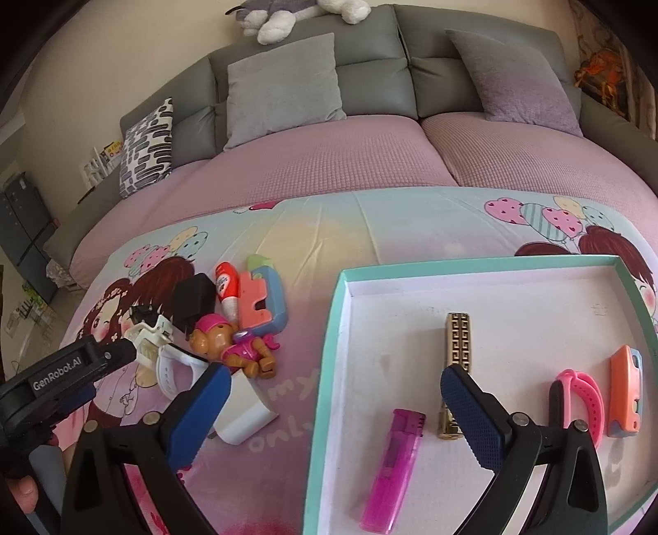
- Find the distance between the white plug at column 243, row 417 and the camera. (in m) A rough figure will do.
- 0.14 m
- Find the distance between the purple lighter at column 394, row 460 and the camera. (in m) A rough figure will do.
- 0.12 m
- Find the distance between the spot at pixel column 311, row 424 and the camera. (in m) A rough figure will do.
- 0.16 m
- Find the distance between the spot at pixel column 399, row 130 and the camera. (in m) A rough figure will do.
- 0.52 m
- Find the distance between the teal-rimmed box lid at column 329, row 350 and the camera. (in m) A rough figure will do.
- 0.16 m
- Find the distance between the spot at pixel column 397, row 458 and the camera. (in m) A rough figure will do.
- 0.12 m
